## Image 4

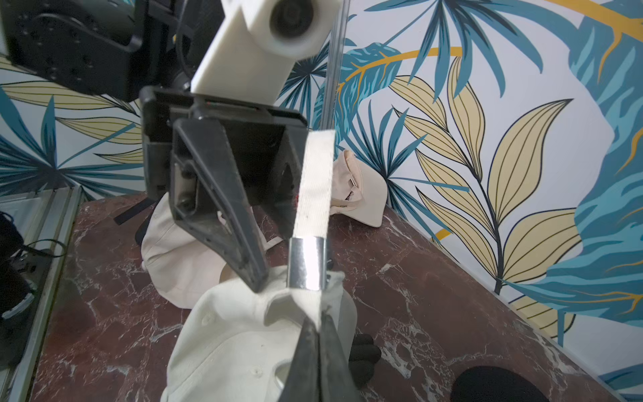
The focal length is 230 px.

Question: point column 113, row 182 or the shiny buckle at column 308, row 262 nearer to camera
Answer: shiny buckle at column 308, row 262

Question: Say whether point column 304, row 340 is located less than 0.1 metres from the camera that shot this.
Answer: yes

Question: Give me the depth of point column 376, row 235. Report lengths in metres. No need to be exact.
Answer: 0.56

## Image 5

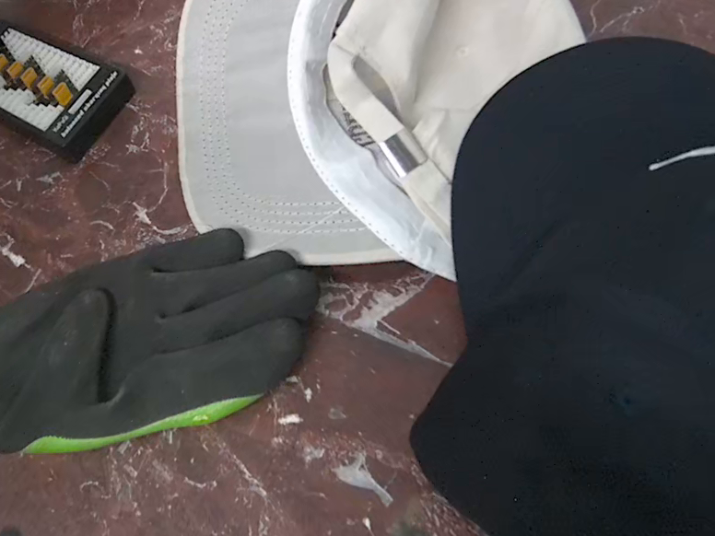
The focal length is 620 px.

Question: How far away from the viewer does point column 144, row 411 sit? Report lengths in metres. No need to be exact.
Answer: 0.29

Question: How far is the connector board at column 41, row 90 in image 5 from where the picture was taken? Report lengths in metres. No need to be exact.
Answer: 0.39

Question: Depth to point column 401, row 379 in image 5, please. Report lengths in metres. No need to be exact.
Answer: 0.31

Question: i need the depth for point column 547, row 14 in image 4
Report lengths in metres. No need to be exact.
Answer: 0.35

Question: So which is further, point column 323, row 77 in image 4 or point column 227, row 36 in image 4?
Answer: point column 323, row 77 in image 4

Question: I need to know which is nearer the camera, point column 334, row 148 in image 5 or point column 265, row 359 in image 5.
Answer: point column 265, row 359 in image 5

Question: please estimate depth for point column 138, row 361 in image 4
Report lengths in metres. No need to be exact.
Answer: 0.31

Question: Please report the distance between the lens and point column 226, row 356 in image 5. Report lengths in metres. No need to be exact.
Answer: 0.29

